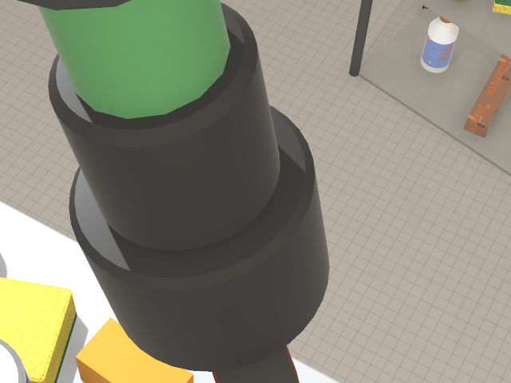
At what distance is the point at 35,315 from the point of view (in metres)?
0.688

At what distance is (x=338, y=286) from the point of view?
1743 millimetres

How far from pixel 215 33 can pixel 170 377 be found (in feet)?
1.513

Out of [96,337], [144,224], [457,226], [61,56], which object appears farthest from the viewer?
[457,226]

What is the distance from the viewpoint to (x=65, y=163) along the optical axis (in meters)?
1.871

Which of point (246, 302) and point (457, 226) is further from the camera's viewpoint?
point (457, 226)

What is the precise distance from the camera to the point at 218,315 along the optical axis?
28.3cm

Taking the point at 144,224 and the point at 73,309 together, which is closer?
the point at 144,224

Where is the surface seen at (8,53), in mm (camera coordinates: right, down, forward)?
(-504, -281, 2021)

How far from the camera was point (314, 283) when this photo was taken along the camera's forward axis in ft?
1.005

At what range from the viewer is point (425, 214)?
183.7 centimetres

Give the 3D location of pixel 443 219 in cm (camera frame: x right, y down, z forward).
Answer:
(34.7, 5.2, 183.2)

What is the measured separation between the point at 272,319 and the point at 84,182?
7.0cm

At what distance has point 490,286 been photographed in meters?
1.756

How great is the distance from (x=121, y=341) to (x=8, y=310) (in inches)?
3.28

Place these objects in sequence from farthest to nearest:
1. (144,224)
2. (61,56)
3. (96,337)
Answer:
(96,337)
(144,224)
(61,56)

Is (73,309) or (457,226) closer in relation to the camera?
(73,309)

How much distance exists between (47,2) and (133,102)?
0.041m

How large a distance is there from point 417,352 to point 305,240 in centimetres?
143.8

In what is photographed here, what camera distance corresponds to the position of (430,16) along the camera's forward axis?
2.117 m

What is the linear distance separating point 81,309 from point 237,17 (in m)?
0.510

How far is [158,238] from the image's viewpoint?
0.882ft

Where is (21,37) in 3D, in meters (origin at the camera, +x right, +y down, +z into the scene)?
(-0.482, -0.317, 2.048)
